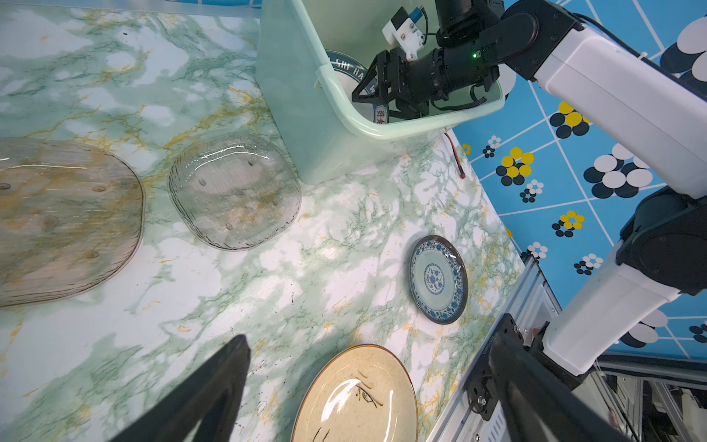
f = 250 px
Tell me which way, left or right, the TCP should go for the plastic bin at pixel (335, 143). Left.
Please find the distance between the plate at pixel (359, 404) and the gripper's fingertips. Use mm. About 315 millimeters.
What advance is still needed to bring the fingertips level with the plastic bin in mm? About 220 millimeters.
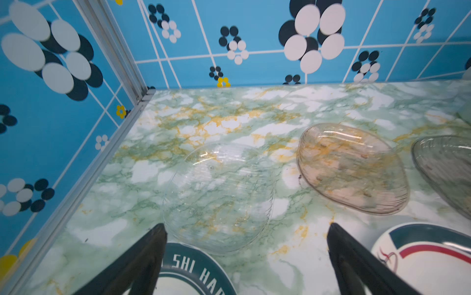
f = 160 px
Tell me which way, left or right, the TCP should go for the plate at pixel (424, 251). Right.
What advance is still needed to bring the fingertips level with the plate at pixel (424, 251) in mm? About 47 millimeters.
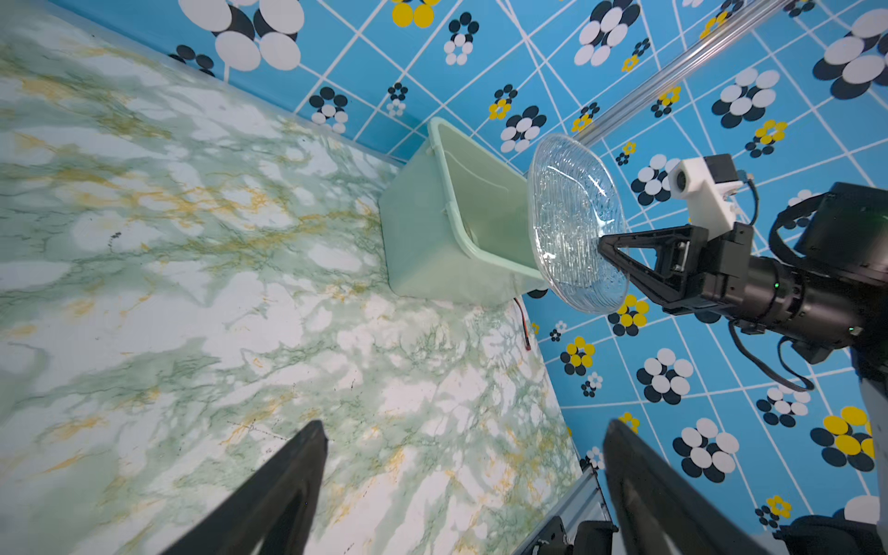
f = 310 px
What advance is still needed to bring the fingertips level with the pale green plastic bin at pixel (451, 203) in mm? About 363 millimeters.
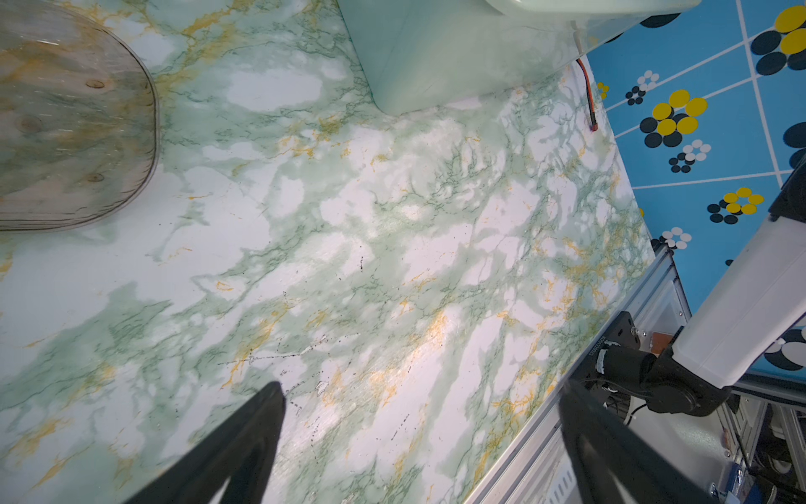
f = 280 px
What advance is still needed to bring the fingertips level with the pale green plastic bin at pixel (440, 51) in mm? About 192 millimeters.
